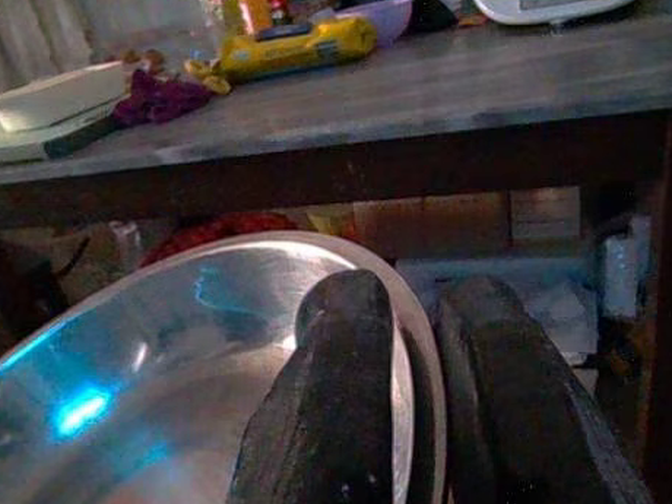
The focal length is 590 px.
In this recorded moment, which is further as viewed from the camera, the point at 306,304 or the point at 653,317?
the point at 653,317

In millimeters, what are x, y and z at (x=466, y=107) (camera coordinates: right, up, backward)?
(127, 141, -578)

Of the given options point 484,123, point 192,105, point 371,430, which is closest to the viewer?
point 371,430

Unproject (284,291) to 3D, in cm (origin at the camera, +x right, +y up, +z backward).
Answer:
(-1.5, -1.1, -17.0)

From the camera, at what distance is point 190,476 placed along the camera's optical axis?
6.59 inches

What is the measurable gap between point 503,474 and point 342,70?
874 mm

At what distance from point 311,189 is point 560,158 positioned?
261 mm

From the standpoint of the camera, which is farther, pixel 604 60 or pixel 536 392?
pixel 604 60

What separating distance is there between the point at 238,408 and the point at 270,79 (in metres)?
0.82

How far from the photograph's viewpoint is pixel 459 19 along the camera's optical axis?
105.0cm

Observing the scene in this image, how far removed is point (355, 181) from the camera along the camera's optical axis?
2.102 feet

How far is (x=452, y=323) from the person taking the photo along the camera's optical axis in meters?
0.09

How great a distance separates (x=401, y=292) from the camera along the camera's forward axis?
121 millimetres

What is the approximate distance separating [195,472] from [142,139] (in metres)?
0.66

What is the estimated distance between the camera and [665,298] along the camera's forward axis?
61.7 centimetres

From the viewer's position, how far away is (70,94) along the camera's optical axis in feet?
2.85

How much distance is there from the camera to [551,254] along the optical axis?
1.06 meters

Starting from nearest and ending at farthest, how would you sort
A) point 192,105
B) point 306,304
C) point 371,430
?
point 371,430 → point 306,304 → point 192,105

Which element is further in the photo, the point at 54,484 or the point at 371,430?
the point at 54,484

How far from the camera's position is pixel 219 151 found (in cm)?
65.3

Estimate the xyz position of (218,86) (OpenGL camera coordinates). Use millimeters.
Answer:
(-173, 243, -886)

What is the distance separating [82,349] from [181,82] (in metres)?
0.73

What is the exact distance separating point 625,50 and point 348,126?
32.6cm
